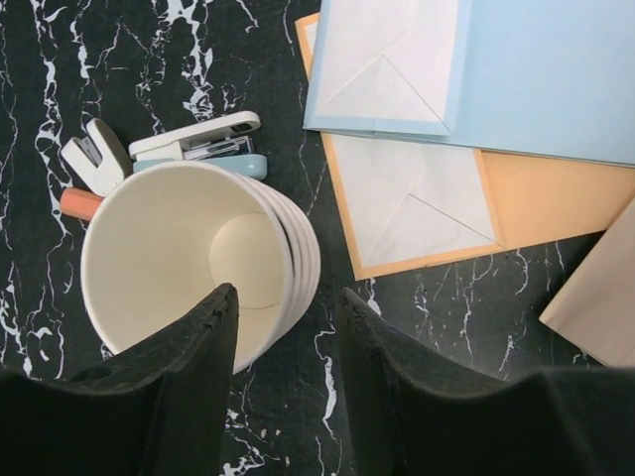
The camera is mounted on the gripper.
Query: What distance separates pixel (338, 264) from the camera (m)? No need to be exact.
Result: Around 0.33 meters.
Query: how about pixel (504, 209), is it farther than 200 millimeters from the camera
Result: yep
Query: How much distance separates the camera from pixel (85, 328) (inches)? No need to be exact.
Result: The camera is 14 inches from pixel (85, 328).
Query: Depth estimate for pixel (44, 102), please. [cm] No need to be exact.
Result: 36 centimeters from the camera.
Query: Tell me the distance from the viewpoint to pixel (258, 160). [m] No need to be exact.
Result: Its depth is about 0.31 meters.
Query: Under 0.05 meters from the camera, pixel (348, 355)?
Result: nope
